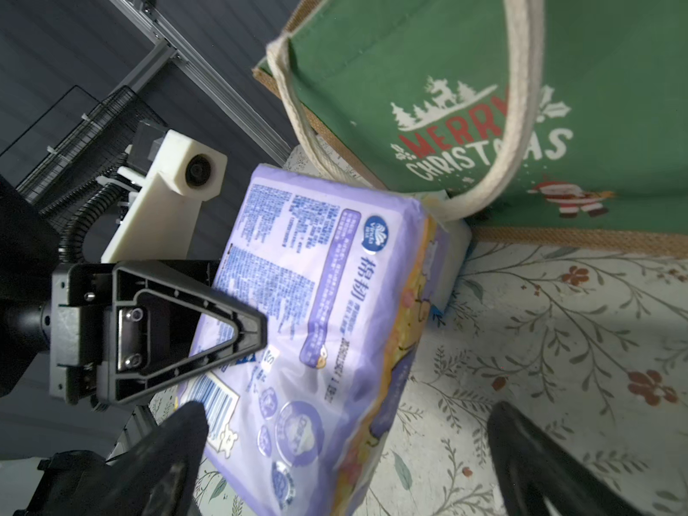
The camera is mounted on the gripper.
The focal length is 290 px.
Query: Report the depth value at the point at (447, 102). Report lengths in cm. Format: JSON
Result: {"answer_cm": 16.2}
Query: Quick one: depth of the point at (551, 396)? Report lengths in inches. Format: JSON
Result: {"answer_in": 7.4}
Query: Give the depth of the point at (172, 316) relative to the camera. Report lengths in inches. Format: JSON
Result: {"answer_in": 6.2}
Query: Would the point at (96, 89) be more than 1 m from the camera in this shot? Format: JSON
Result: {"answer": false}
